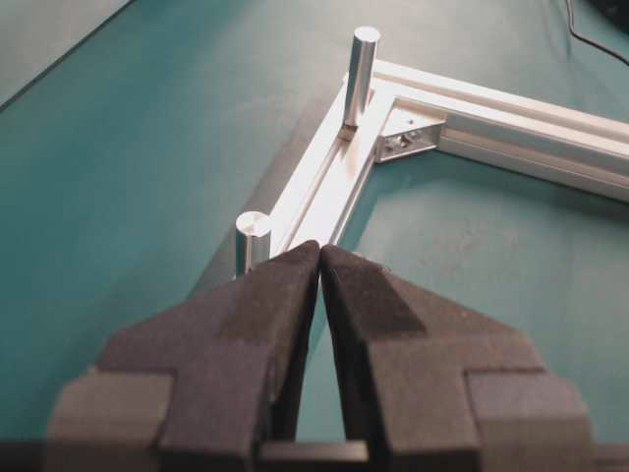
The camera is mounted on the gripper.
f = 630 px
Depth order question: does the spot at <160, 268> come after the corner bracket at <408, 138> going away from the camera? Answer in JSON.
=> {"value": false}
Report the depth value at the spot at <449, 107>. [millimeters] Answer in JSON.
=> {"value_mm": 370}
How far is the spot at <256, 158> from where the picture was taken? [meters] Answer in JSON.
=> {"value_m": 0.370}
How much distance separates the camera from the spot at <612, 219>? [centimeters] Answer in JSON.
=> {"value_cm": 35.1}
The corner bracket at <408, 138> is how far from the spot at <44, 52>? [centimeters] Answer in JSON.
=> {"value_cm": 25.5}
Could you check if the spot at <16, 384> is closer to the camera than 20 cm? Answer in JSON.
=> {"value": false}
